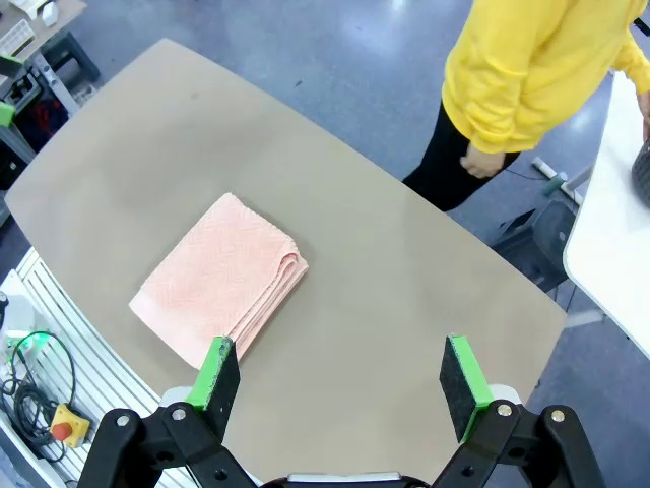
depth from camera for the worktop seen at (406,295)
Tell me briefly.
It's about 0.648 metres away.
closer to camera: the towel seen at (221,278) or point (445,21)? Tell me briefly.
Going with the towel seen at (221,278).
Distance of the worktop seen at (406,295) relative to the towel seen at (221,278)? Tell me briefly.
Approximately 0.322 metres.
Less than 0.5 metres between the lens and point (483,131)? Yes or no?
No.
